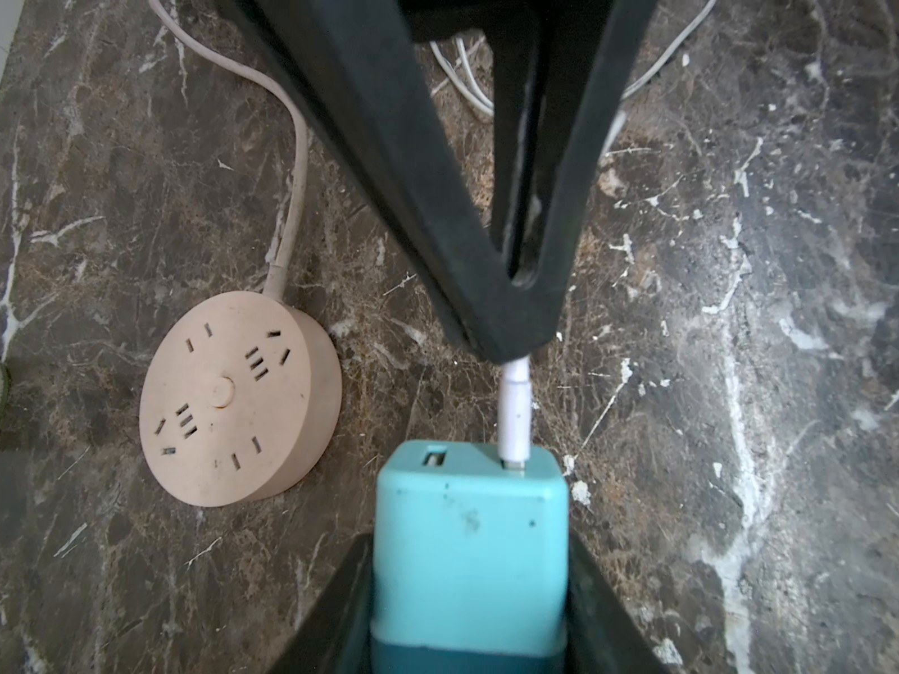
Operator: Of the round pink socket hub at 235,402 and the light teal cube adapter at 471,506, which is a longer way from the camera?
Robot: round pink socket hub
